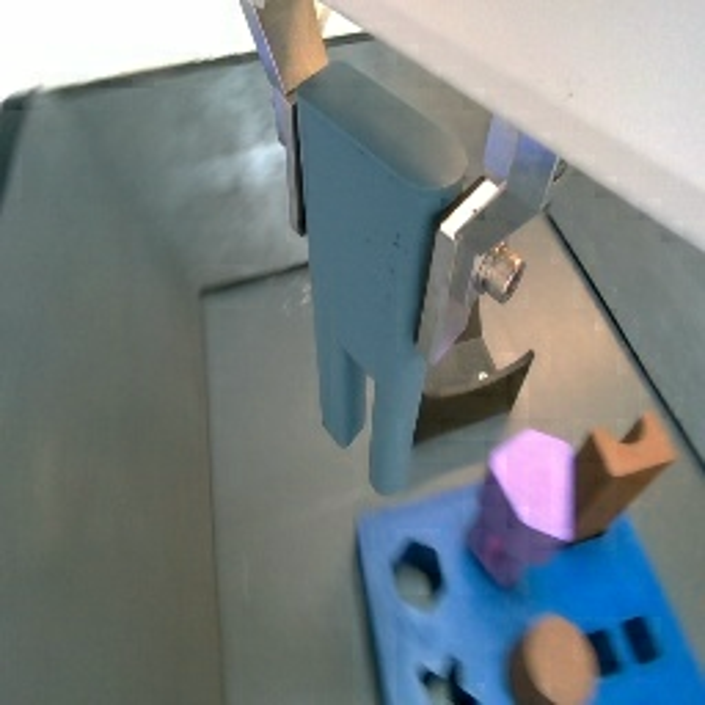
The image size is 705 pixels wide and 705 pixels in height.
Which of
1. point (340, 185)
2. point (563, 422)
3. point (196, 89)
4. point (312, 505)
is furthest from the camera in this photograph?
point (196, 89)

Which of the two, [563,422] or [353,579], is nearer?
[353,579]

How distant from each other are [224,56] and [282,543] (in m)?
0.446

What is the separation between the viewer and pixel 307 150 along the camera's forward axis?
0.447 ft

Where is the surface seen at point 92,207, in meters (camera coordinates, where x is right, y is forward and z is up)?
(-0.274, 0.465, 0.121)

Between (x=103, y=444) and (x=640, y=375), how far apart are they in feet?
1.845

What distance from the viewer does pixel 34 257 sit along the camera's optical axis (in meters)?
0.386

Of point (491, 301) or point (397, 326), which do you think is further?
point (491, 301)

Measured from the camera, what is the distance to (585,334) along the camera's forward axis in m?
0.523

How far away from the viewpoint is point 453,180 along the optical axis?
11.1cm

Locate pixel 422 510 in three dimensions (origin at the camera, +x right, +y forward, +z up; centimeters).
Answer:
(6.8, 37.1, -10.0)

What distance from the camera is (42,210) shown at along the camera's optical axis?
16.28 inches

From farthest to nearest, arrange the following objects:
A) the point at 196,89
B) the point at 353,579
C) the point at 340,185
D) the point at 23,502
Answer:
the point at 196,89, the point at 353,579, the point at 23,502, the point at 340,185

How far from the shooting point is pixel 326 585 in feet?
1.285

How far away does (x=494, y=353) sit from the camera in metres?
0.509

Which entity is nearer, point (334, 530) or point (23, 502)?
point (23, 502)

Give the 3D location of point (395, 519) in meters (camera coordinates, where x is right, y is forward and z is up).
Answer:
(0.043, 0.368, -0.105)

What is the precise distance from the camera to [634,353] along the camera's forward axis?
507 mm

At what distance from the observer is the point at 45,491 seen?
31.0 cm

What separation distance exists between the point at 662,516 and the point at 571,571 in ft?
0.474

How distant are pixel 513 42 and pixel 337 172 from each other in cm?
7.0

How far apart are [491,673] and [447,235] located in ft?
0.969

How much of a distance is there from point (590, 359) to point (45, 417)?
21.73 inches
